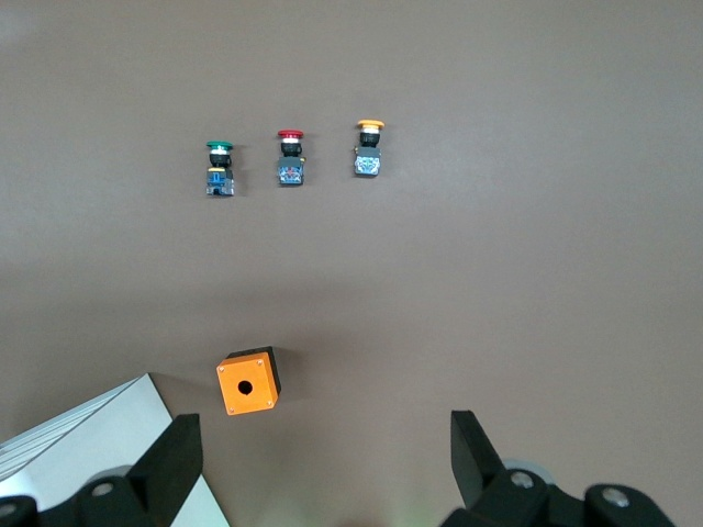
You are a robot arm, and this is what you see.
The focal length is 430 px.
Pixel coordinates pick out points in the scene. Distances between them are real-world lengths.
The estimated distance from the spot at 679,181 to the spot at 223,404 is 31.3 inches.
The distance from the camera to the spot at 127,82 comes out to 25.1 inches.
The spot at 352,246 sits 26.1 inches from the camera.
